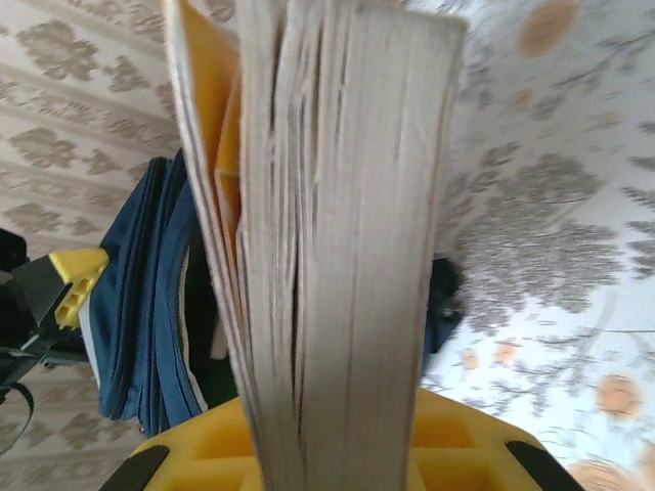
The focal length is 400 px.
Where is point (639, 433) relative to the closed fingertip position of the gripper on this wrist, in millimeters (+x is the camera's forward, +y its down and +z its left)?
(110, 61, -158)

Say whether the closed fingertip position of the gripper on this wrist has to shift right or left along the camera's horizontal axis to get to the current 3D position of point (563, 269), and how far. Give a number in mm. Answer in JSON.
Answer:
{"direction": "right", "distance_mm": 145}

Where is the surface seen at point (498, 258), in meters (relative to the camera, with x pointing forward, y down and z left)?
(0.287, 0.009, -0.121)

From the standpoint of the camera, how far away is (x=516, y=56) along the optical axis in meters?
0.304

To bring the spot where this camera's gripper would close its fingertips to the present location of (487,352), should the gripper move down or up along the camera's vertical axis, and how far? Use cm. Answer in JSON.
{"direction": "down", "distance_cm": 4.0}

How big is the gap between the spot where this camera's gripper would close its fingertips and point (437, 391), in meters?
0.244

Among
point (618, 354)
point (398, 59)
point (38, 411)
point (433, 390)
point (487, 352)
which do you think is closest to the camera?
point (398, 59)

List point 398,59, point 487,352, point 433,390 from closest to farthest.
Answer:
point 398,59 < point 487,352 < point 433,390

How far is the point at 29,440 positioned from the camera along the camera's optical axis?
0.727 meters

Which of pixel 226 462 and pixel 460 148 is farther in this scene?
pixel 460 148

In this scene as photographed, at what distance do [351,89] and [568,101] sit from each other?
27.9 centimetres

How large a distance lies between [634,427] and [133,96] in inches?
21.77

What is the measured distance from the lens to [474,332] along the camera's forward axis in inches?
11.49

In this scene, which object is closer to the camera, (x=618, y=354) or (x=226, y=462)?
(x=226, y=462)

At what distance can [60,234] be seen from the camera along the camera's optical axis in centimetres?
62.9

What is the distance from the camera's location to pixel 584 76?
10.20 inches

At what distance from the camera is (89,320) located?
319 millimetres

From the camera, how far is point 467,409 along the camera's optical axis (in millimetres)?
73

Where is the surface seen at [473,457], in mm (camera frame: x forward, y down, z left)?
(58, 31, -21)

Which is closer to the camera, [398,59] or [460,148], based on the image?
[398,59]

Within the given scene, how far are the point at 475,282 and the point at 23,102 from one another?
52.5cm

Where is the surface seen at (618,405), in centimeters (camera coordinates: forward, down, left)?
(21.3, 8.6, -15.5)

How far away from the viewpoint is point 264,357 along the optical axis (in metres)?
0.051

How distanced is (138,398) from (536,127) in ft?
1.155

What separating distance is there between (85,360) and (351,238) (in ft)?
1.241

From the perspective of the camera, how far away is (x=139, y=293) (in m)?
0.301

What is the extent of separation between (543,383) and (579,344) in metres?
0.033
